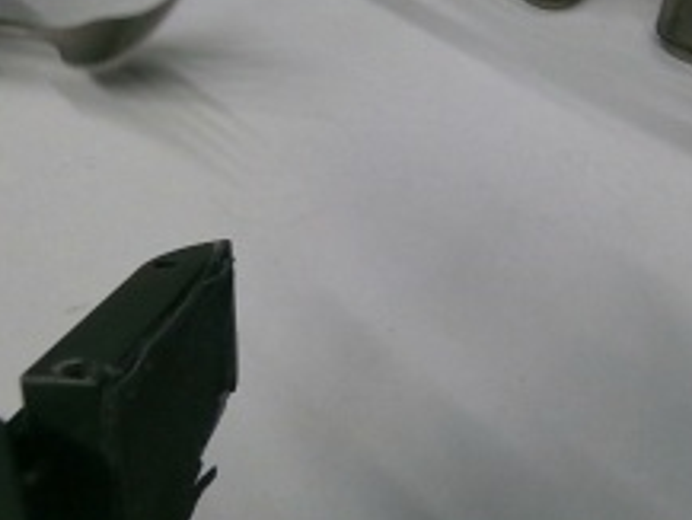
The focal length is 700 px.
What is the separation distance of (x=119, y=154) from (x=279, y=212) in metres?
0.051

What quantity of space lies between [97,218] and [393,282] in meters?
0.077

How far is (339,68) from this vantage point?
0.198 metres

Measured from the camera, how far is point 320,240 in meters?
0.163

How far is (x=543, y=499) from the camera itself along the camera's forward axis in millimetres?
121

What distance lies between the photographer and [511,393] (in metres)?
0.133

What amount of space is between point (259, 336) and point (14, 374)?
5.2cm

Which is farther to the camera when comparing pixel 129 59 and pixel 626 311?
pixel 129 59

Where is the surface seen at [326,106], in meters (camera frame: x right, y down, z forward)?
(-0.005, -0.042, 0.189)

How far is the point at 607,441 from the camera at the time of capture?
0.409ft

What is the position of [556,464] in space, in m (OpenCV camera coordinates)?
(0.038, 0.037, 0.124)

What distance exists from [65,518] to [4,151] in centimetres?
15.5

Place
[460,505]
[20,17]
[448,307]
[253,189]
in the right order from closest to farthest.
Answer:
[460,505] < [448,307] < [253,189] < [20,17]

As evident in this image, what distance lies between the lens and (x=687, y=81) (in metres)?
0.176

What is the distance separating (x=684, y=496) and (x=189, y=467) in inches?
3.37

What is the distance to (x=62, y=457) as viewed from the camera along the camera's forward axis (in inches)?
2.63

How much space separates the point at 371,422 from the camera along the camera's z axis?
0.135 metres

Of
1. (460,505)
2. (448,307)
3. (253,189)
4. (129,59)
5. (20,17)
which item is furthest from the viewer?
(20,17)

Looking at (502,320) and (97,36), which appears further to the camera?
(97,36)

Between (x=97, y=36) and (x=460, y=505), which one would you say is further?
(x=97, y=36)

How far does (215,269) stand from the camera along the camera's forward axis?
8.9 cm

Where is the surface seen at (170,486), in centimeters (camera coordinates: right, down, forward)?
(-1.9, 2.4, 7.8)

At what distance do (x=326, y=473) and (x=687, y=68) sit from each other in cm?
14.2
